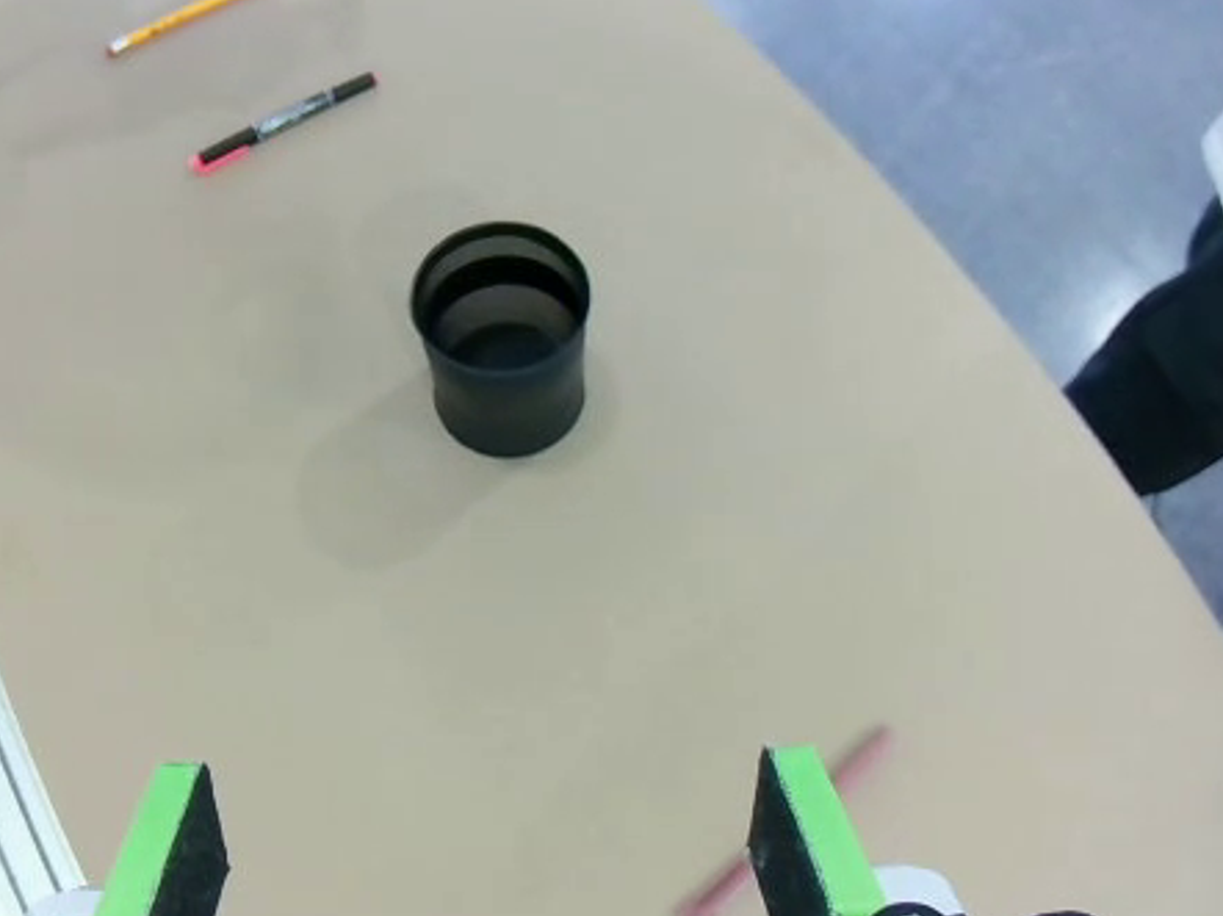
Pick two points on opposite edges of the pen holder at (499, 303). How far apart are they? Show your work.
Real size ≈ 12.0 cm
Edges: (499, 222), (499, 455)
Size in the image = 455 − 222 = 233 px
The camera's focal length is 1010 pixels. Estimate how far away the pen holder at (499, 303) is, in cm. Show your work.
Depth = focal length × real size ÷ size in the image = 1010 × 12.0 ÷ 233 = 52.0 cm
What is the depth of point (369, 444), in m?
0.540
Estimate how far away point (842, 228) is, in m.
0.566
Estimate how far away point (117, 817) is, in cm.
47.7
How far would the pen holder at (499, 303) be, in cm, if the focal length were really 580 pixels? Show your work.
Depth = focal length × real size ÷ size in the image = 580 × 12.0 ÷ 233 = 29.9 cm
